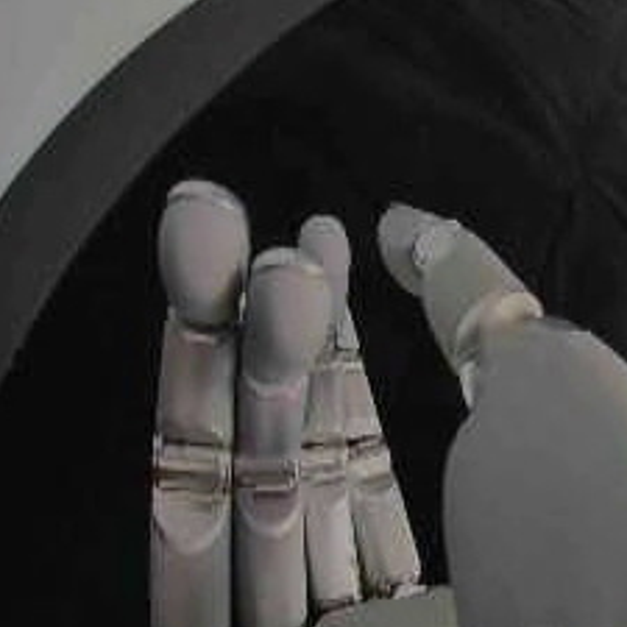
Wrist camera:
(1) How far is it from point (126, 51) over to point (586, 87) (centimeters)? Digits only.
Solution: 121.2
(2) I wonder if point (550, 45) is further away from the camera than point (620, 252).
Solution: yes
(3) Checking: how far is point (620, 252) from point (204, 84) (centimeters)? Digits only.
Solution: 99.7
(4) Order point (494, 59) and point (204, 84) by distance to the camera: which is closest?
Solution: point (204, 84)
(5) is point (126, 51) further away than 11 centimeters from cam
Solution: yes
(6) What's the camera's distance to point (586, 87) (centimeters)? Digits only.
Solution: 86.1
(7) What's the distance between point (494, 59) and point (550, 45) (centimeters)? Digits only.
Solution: 25.2
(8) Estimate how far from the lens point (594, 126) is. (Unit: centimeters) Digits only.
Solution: 83.0
